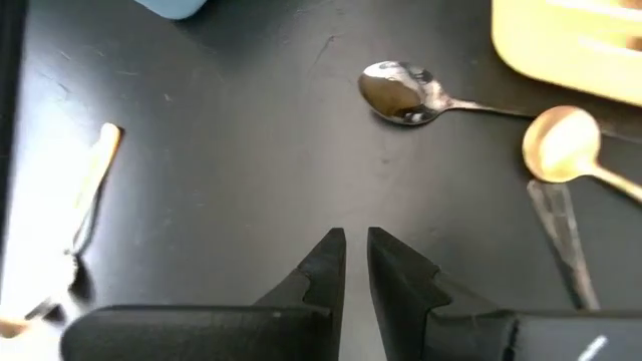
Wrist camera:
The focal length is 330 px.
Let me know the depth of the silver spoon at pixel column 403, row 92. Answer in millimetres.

Around 190 mm.

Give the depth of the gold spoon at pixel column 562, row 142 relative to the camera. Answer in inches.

Around 7 in.

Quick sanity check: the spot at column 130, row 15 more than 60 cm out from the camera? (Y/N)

N.

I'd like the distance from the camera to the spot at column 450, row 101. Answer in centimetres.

Around 20 cm.

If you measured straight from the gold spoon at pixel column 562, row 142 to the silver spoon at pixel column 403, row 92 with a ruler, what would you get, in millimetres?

Around 87 mm.

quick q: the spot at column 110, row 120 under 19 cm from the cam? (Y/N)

N.

